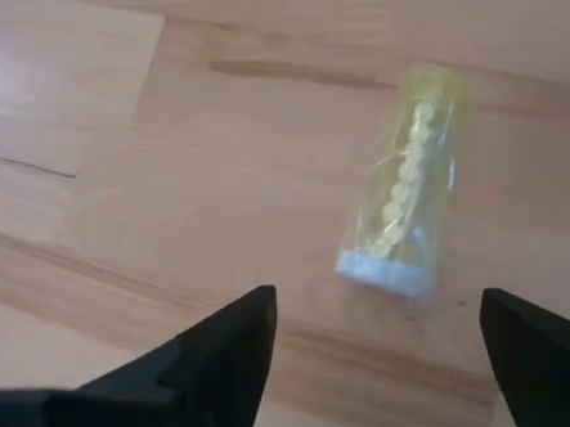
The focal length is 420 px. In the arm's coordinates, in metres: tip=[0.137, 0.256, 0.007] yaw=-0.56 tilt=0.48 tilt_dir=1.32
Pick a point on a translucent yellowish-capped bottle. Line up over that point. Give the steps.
Translucent yellowish-capped bottle: at (387, 257)
Where the gripper would land: (386, 296)
Gap right in the image ≈ 0.000 m
Gap up in the image ≈ 0.012 m
Image right, in the arm's axes = (cos(yaw), sin(yaw)) = (cos(-0.56), sin(-0.56)) = (0.847, -0.531)
Image up, in the arm's axes = (-sin(yaw), cos(yaw)) = (0.531, 0.847)
Move = gap right · image right + gap up · image up = 0.000 · (0.847, -0.531) + 0.012 · (0.531, 0.847) = (0.006, 0.010) m
Target = tip + move = (0.137, 0.256) + (0.006, 0.010) = (0.143, 0.266) m
Length of the move = √(0.006² + 0.010²) = 0.012 m
Lined up already (within 0.02 m)? 0.012 < 0.02, so yes
